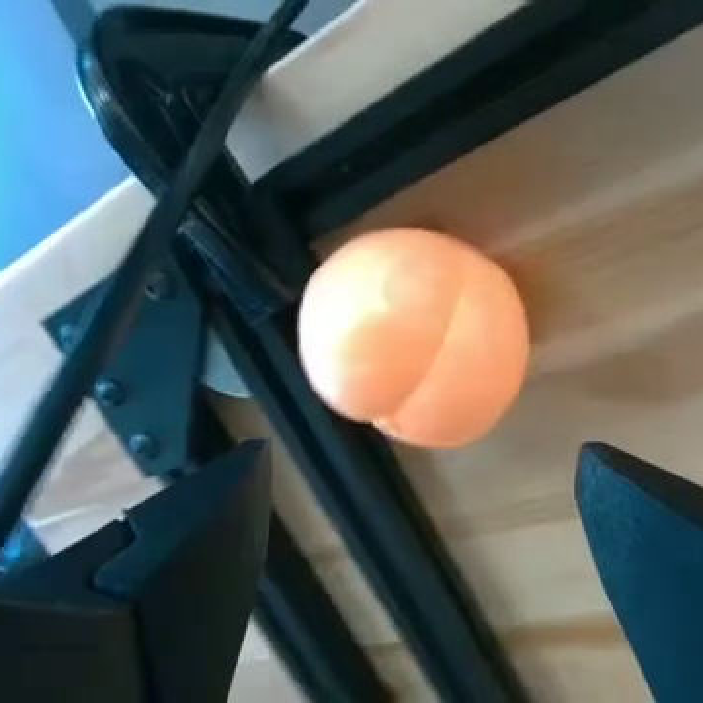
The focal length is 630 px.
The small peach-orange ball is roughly 0.053 meters across.
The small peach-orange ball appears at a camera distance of 0.135 meters.
